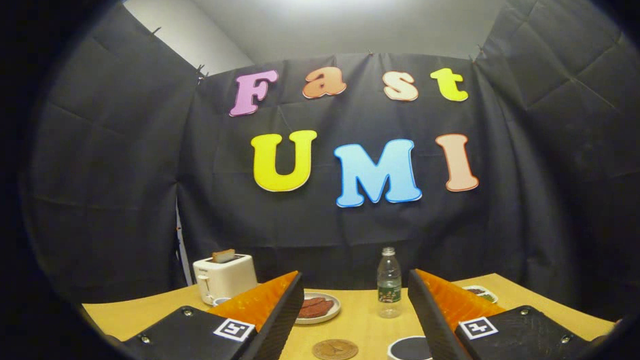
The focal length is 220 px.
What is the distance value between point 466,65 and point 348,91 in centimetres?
73.5

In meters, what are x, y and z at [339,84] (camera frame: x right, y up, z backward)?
(0.083, 0.578, -1.079)

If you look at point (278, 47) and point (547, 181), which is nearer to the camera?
point (547, 181)

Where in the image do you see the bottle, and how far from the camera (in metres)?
(388, 282), 0.442 metres

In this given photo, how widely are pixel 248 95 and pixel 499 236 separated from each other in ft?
4.878

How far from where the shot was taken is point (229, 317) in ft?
0.262

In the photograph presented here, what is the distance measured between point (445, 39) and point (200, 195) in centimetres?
181.1

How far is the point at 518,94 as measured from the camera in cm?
62.1

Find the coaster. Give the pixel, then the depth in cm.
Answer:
(335, 349), 30.0 cm

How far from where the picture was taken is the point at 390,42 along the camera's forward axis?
1261 millimetres

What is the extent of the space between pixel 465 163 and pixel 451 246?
42.3 centimetres

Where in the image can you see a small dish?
(481, 293)

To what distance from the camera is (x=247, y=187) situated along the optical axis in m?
0.985

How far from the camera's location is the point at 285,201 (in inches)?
37.27

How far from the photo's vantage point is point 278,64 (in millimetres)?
1189

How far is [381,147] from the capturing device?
936mm

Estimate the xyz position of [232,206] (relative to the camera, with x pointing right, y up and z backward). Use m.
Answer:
(-0.403, -0.131, -0.962)

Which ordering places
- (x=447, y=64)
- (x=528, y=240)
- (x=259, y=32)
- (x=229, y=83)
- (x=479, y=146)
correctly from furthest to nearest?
(x=259, y=32), (x=229, y=83), (x=447, y=64), (x=479, y=146), (x=528, y=240)

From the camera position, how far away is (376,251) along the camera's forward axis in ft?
2.713

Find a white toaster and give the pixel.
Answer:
(224, 276)

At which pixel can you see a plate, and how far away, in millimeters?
[325, 318], 437 millimeters

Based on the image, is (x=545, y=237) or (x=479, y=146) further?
(x=479, y=146)
